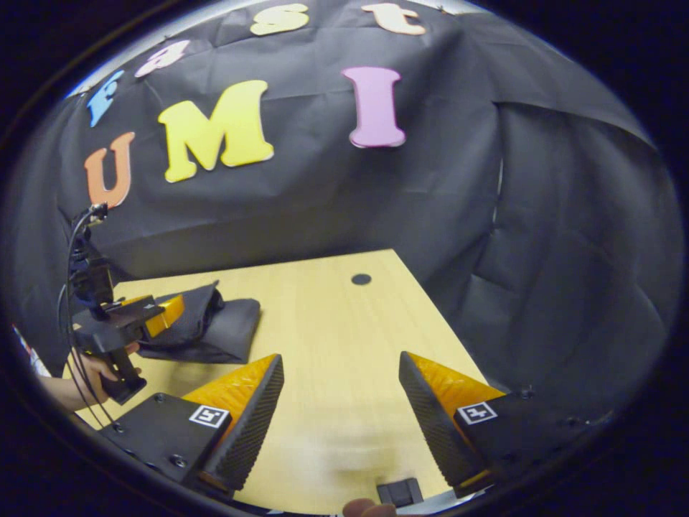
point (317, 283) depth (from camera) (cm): 62.1
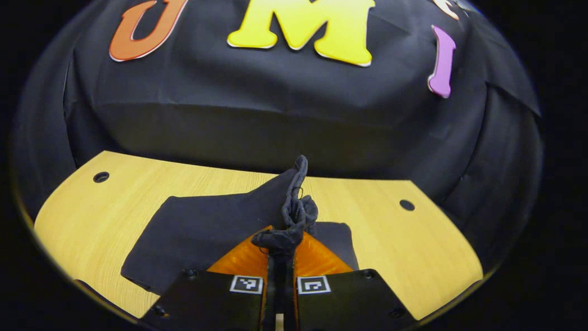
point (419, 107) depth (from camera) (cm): 40.6
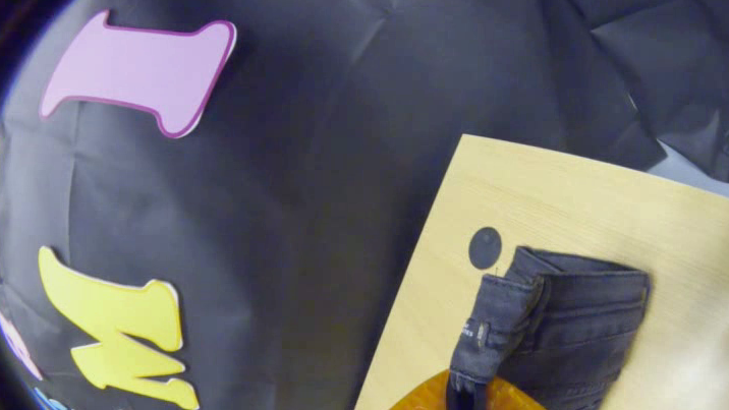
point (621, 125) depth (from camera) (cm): 61.3
